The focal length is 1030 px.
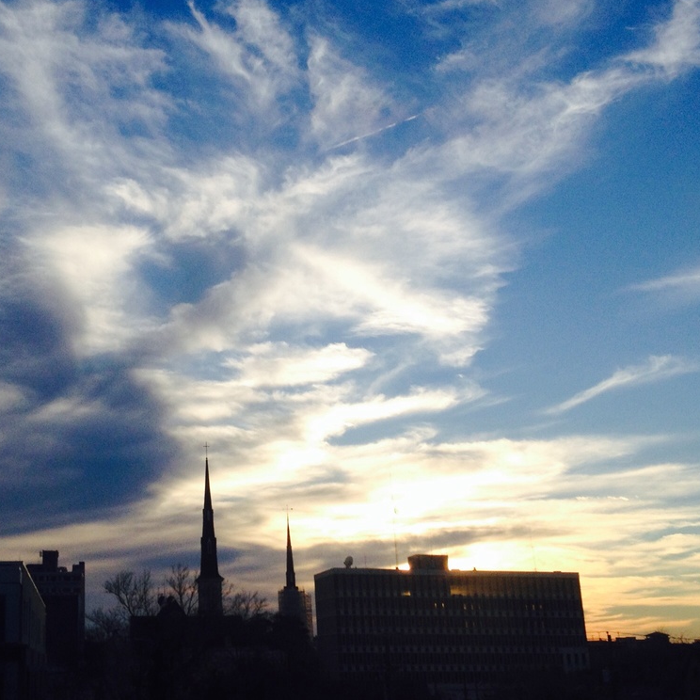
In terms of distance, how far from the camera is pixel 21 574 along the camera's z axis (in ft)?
235

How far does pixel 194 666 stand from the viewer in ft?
257

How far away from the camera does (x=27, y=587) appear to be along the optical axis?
261 feet

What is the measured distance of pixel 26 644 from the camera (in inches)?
2953

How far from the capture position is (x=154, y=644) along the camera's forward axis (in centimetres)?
5374

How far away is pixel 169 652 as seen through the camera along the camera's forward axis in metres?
57.0

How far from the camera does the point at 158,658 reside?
4558 cm

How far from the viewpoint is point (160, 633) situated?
197 feet

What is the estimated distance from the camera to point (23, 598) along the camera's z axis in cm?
7162
